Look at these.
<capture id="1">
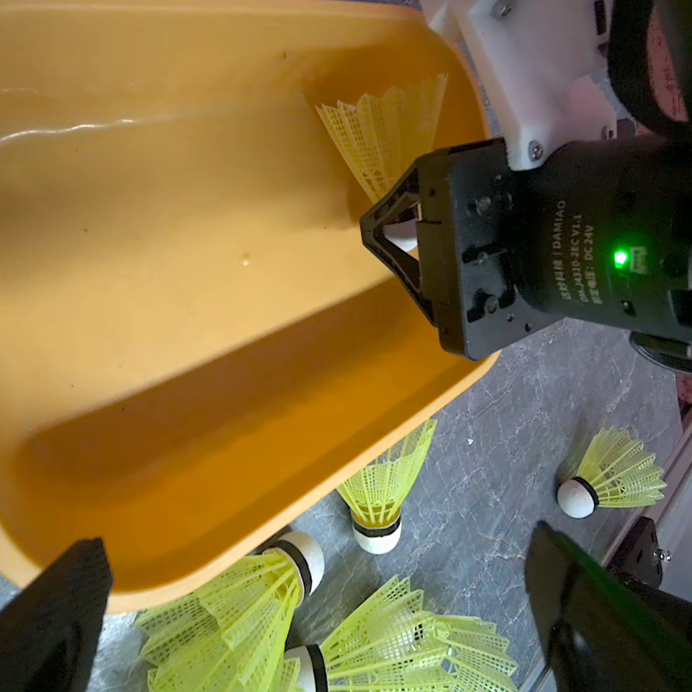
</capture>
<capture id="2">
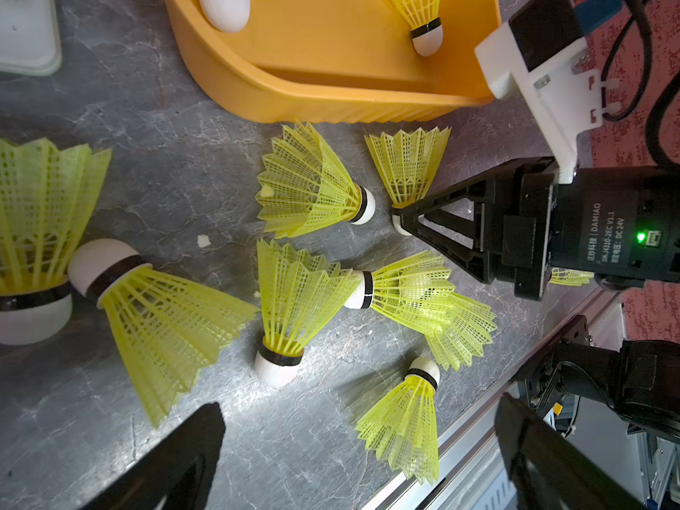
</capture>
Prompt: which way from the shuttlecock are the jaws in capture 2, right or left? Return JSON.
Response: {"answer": "right"}

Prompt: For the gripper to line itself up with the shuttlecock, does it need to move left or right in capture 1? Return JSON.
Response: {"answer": "right"}

